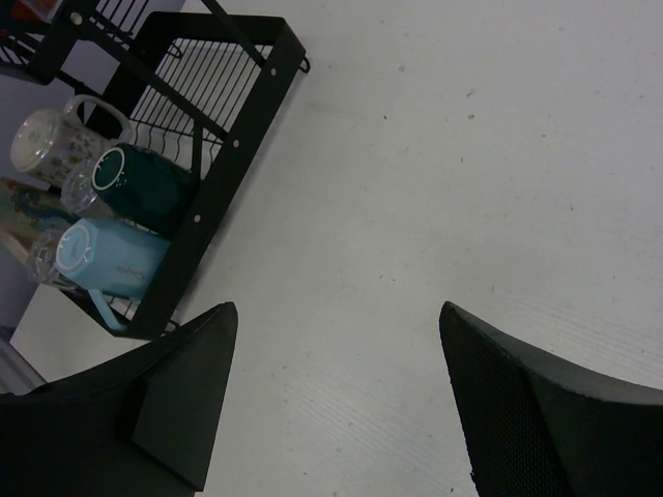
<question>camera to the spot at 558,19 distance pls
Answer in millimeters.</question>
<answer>It's 387 mm away.</answer>
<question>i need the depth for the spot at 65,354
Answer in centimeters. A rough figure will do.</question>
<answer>Maybe 56 cm.</answer>
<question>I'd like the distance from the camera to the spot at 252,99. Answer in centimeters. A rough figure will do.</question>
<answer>I'd estimate 45 cm.</answer>
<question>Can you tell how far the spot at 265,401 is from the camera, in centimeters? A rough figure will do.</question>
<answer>The camera is 41 cm from the spot at 265,401.</answer>
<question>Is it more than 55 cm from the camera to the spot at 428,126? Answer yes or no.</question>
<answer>no</answer>
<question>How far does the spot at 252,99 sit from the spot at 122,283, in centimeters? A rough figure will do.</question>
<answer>24 cm</answer>
